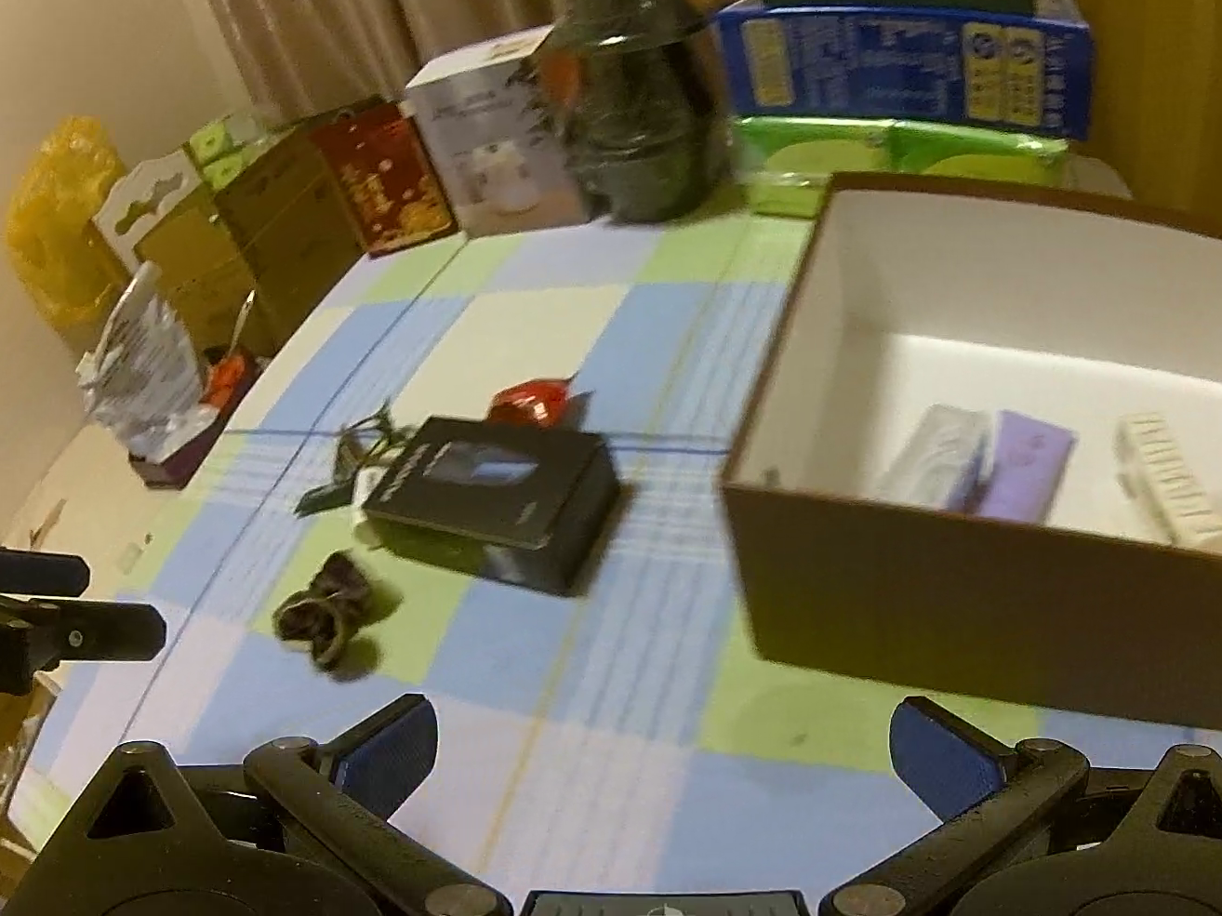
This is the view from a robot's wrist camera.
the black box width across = 0.086 metres
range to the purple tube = 0.313 metres
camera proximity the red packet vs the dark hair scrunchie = The dark hair scrunchie
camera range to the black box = 0.345 metres
